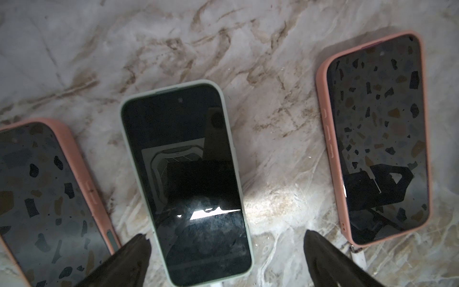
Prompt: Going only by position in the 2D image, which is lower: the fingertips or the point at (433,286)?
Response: The point at (433,286) is lower in the 2D image.

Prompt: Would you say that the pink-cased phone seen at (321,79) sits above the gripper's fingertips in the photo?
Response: Yes.

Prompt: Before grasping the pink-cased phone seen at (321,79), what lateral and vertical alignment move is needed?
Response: Slide 0.067 metres right and 0.078 metres up.

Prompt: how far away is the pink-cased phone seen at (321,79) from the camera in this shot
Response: 0.114 metres or so.

